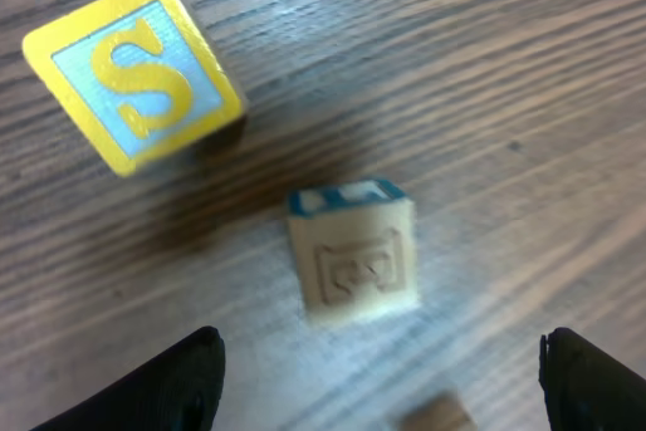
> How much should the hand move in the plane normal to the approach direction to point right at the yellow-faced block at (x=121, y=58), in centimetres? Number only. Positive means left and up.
4.8, 6.3
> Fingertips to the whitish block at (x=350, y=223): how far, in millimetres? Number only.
30
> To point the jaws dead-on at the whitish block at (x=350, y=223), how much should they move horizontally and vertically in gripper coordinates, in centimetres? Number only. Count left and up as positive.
0.6, 2.7
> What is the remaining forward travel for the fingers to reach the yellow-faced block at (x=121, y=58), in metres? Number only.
0.011
